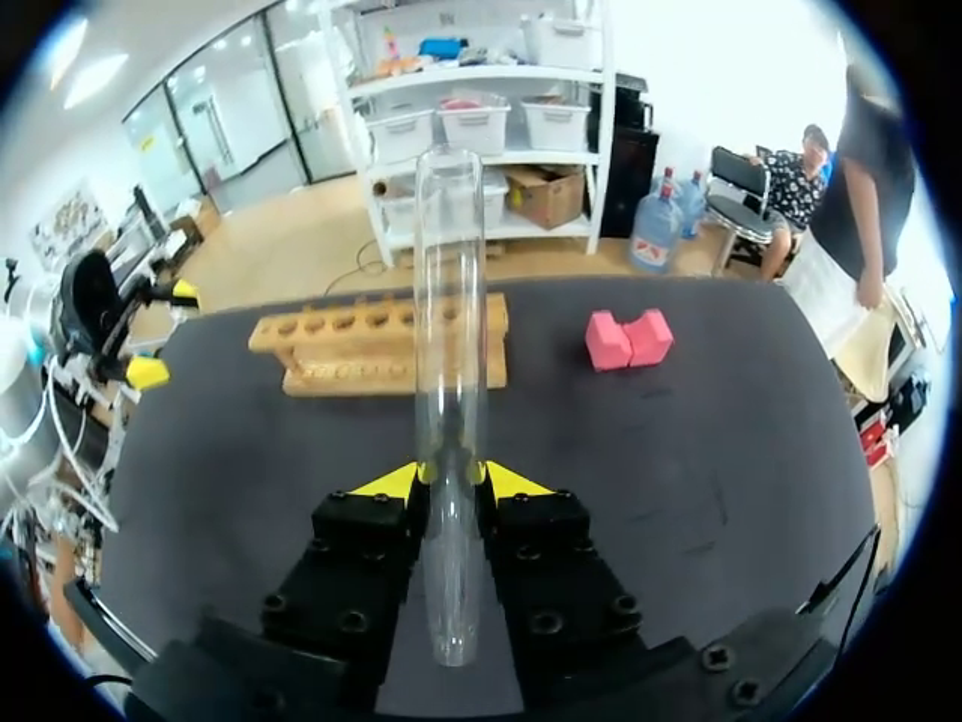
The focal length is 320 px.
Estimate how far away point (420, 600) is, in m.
0.188
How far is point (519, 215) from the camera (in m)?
1.589
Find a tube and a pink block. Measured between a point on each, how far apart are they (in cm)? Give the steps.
Tube: at (448, 239), depth ≈ 10.0 cm
Pink block: at (609, 346), depth ≈ 27.7 cm
Offset in the image plane ≈ 14.7 cm
Depth offset = 27.7 − 10.0 = 17.7 cm
Distance = √(offset in the image plane² + depth offset²) = √(14.7² + 17.7²) = 23.0 cm
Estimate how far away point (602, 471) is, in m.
0.240
